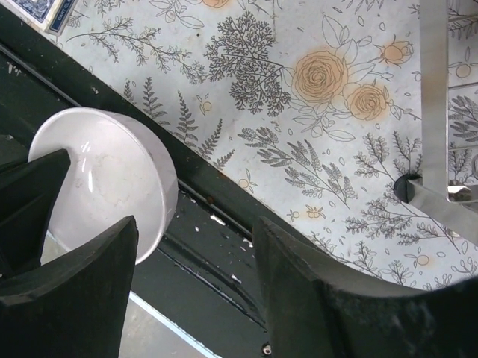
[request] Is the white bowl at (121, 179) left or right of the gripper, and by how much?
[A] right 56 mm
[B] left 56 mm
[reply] [B]
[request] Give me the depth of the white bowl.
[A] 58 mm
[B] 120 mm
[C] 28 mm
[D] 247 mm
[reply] [D]
